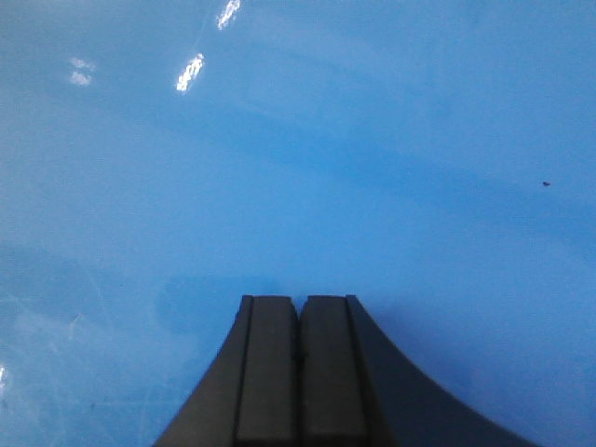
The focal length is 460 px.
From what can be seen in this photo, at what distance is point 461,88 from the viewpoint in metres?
0.15

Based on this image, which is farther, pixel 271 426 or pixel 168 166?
pixel 168 166

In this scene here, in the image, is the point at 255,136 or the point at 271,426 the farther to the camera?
the point at 255,136

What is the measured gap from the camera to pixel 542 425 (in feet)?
0.41

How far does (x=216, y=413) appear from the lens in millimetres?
71

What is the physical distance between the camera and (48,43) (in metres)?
0.15

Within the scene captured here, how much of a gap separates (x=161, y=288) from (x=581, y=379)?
120mm

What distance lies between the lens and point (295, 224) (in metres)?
0.14

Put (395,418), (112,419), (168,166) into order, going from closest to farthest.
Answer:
(395,418) → (112,419) → (168,166)

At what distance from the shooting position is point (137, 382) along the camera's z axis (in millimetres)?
125

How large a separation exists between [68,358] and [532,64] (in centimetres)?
16.5

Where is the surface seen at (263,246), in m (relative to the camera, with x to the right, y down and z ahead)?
(-0.010, 0.011, 0.136)

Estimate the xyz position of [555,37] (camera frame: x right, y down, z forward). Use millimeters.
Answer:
(84, -56, 151)

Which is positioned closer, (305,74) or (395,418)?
(395,418)

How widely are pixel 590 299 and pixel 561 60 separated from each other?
0.269ft

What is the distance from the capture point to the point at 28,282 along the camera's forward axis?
13.2 cm

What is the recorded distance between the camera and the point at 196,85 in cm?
14.9

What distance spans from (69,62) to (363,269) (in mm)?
114

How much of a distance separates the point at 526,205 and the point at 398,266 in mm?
44

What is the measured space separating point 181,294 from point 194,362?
1.9 centimetres

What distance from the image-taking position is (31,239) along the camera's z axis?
13.6 cm

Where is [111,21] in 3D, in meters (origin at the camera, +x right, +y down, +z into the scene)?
(-0.061, -0.062, 0.153)

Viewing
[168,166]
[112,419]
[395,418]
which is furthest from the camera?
[168,166]
